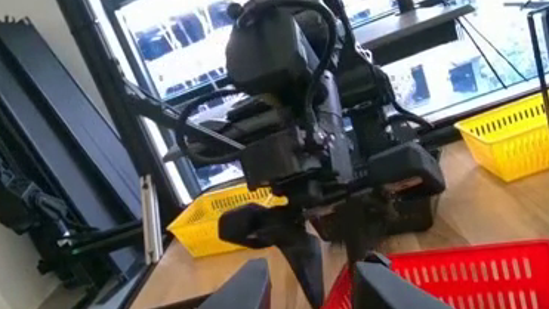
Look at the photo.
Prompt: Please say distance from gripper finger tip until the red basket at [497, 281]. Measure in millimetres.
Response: Approximately 274 millimetres

